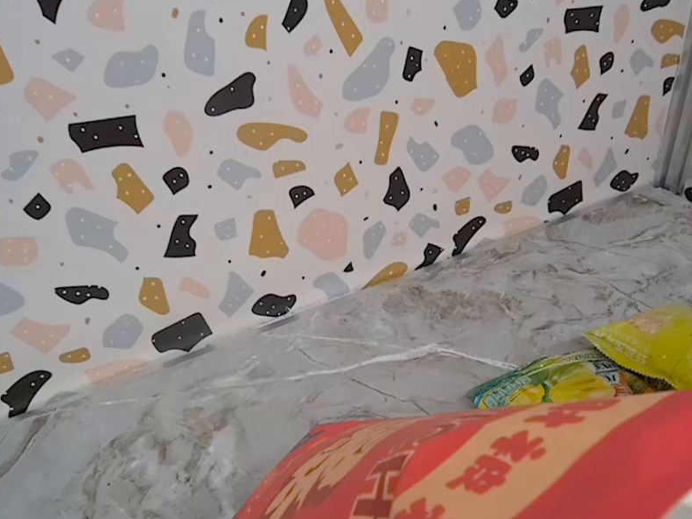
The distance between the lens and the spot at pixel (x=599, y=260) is 64.5 cm.
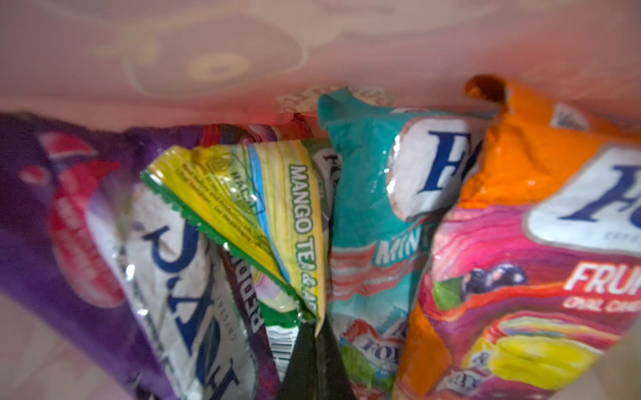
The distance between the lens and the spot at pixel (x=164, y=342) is 6.5 cm.
